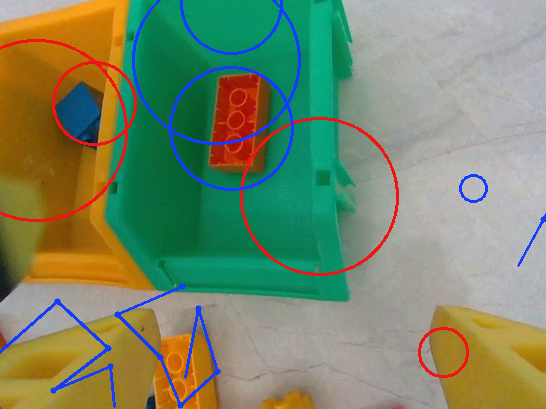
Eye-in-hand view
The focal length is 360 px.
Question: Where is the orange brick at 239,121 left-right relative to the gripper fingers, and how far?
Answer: Left 3 cm

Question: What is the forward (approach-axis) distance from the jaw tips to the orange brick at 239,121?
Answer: About 17 cm

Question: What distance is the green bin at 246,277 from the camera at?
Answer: About 20 cm

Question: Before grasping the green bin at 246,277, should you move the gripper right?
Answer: No

